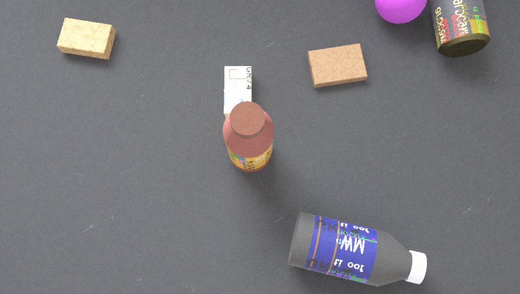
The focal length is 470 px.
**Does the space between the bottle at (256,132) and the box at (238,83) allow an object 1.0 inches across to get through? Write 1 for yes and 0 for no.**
0

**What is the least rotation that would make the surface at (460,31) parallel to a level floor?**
approximately 29°

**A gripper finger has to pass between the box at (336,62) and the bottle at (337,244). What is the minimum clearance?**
approximately 5.7 inches

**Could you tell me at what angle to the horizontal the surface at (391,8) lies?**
approximately 64°

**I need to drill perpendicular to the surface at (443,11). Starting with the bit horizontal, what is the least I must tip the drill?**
approximately 31°

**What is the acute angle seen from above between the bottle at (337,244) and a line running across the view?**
approximately 14°

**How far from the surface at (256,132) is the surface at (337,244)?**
approximately 5.4 inches

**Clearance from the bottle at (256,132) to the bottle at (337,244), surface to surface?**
approximately 2.4 inches

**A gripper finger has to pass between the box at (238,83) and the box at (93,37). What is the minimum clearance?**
approximately 5.4 inches

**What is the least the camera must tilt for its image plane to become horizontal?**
approximately 13°

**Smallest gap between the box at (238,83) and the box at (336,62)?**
approximately 2.6 inches

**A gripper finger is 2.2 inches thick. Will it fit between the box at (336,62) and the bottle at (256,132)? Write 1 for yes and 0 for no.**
1

